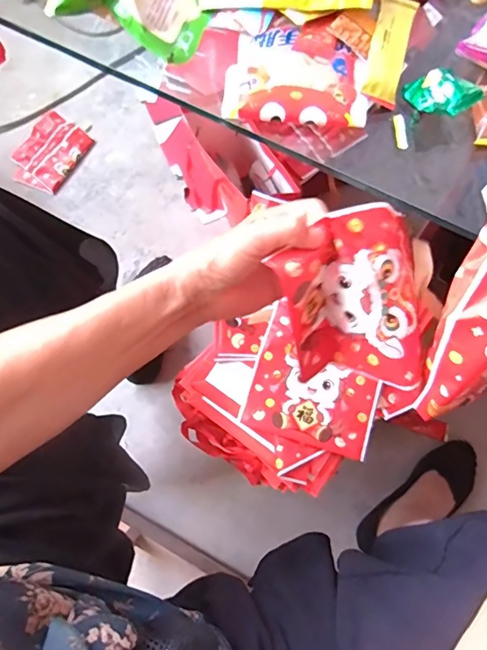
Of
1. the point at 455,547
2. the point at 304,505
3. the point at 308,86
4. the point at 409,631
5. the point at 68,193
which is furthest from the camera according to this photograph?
the point at 68,193

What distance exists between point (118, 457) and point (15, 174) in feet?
2.254

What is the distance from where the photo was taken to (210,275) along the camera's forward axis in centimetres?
34.0

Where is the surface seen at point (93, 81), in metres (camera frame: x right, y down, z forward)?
(-0.335, -0.543, 1.051)

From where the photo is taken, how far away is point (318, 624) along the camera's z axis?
339mm

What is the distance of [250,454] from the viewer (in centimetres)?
55.2

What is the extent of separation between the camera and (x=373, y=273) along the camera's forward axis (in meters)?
0.344

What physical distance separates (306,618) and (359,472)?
1.510 ft

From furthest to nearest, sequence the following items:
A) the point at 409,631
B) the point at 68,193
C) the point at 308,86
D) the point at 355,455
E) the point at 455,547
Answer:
the point at 68,193
the point at 355,455
the point at 308,86
the point at 455,547
the point at 409,631

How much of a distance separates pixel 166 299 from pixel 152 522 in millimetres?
526

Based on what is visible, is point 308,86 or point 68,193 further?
point 68,193

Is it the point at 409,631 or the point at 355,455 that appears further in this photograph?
the point at 355,455

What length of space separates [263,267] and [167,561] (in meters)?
0.574

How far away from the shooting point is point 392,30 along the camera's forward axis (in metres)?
0.408

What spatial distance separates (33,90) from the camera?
1.057 meters

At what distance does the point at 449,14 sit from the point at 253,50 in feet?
0.640

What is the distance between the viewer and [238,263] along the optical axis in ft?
1.104

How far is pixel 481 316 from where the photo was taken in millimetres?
290

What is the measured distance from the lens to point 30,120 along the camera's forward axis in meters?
1.003

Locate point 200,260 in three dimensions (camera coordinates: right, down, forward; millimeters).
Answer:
(-31, -47, 342)

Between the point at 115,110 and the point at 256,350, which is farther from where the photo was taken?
the point at 115,110

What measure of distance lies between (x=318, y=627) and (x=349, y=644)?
0.089ft

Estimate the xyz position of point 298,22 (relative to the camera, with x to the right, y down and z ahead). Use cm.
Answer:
(4.9, -26.4, 41.0)
